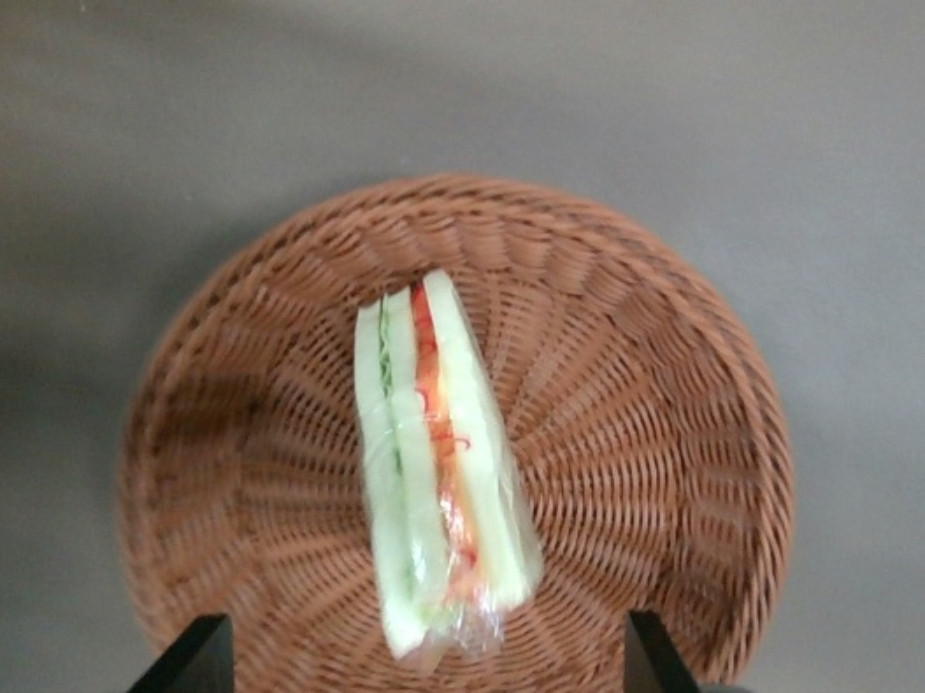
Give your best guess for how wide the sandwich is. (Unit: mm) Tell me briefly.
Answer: The sandwich: about 56 mm.
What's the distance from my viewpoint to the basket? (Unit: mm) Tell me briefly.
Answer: Depth: 333 mm.
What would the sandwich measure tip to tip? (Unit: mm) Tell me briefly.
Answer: That's around 151 mm.
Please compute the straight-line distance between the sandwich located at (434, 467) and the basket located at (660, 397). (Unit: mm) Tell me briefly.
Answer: It comes to 135 mm.
